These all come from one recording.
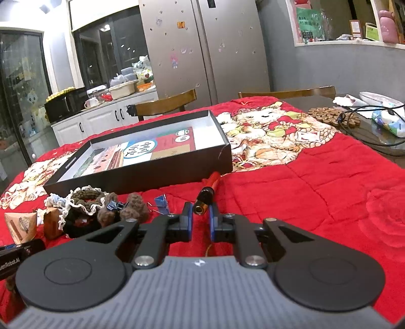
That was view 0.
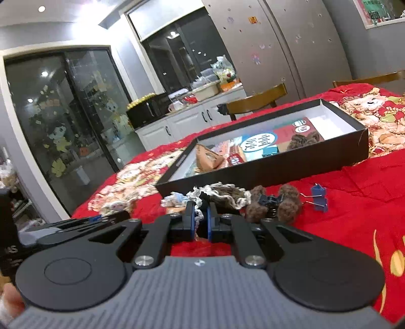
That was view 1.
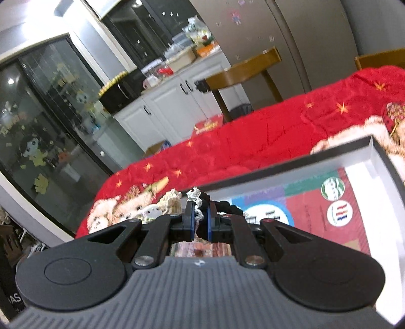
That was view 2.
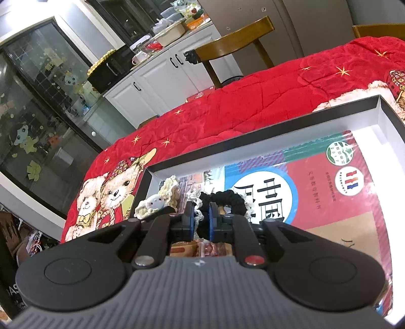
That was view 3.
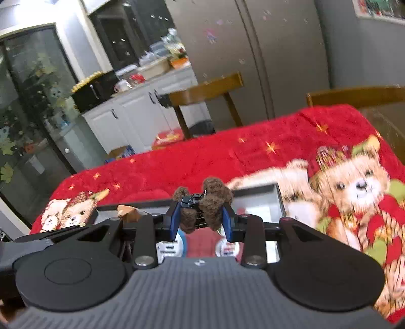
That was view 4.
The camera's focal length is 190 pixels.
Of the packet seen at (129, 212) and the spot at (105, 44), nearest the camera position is the packet seen at (129, 212).
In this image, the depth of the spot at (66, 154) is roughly 163.9 cm.
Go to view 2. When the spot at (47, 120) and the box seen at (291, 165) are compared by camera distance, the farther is the spot at (47, 120).
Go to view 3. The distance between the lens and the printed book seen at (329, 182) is 14.7 cm.
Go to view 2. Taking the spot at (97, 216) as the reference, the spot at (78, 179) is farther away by 105.1 cm.
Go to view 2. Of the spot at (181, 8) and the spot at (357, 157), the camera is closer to the spot at (357, 157).
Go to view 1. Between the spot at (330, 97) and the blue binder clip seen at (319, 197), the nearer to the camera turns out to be the blue binder clip seen at (319, 197).
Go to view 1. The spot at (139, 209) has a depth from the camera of 33.6 cm.
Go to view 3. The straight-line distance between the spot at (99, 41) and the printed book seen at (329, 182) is 242.3 cm.
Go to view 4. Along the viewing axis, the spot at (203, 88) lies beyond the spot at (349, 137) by 63.2 cm.
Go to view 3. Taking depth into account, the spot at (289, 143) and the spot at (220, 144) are 8.1 cm apart.
